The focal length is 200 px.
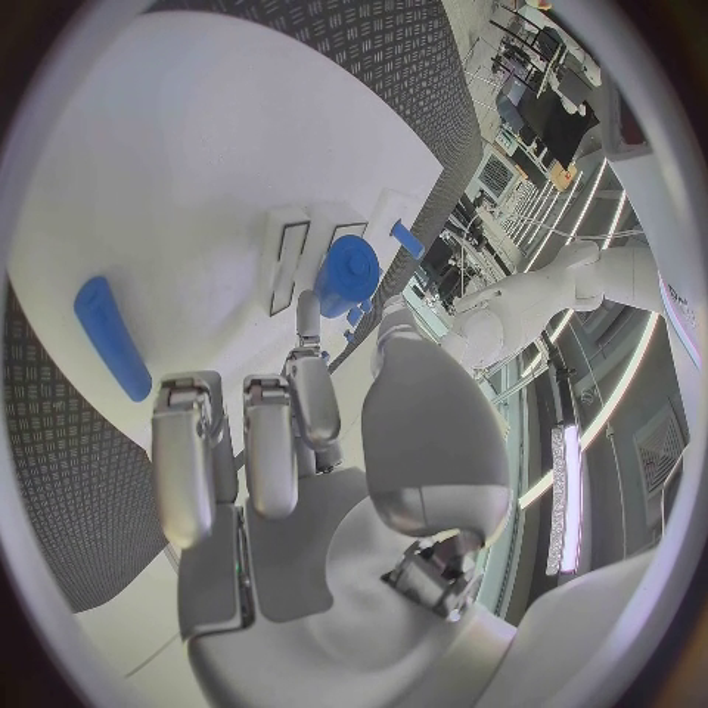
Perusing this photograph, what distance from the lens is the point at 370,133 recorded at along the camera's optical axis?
9.6 cm

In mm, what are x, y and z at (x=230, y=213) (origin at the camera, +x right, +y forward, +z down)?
(-50, 69, -49)

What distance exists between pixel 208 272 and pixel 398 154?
0.522 ft

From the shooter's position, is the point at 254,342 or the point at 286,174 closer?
the point at 286,174

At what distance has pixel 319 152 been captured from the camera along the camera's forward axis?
0.271ft

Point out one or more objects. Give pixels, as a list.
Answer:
- blue bar [112, 335]

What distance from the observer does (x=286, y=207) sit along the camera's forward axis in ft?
0.303

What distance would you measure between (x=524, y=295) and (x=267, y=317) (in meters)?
0.391

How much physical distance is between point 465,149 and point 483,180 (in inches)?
95.09

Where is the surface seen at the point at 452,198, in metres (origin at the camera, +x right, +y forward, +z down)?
(0.250, 0.383, -0.298)

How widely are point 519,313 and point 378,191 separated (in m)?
0.295

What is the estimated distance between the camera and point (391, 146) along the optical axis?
0.390ft

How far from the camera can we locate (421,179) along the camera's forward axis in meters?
0.193

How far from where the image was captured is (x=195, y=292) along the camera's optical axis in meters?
0.077

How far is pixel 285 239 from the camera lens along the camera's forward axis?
92 millimetres

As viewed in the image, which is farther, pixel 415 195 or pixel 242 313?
pixel 415 195

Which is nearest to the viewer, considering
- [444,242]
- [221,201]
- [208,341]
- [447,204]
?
[221,201]

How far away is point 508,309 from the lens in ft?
0.885
